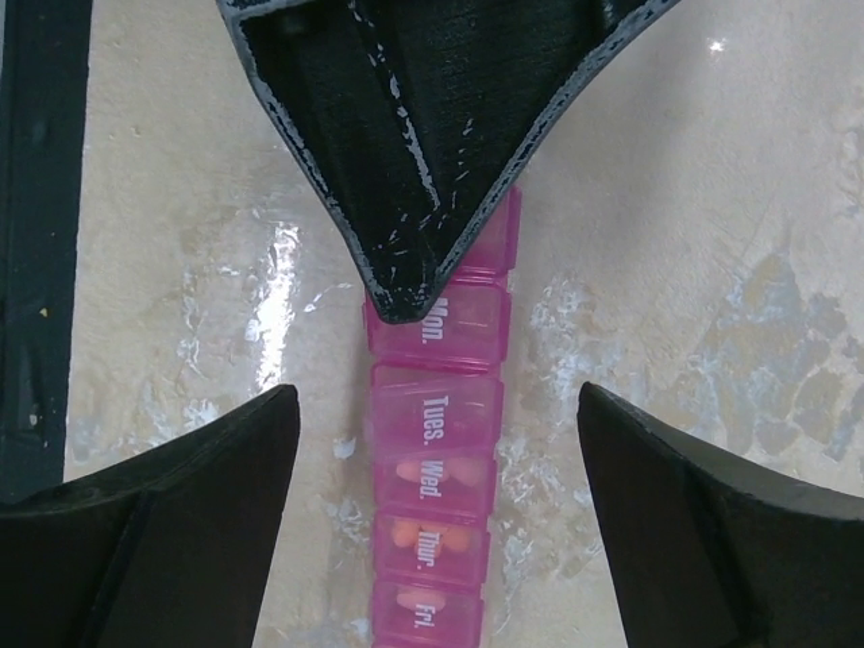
- camera to the pink translucent organiser strip at pixel (436, 398) distance pls
Measure in mm. No need to be exact. Return JSON.
- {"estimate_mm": 156}
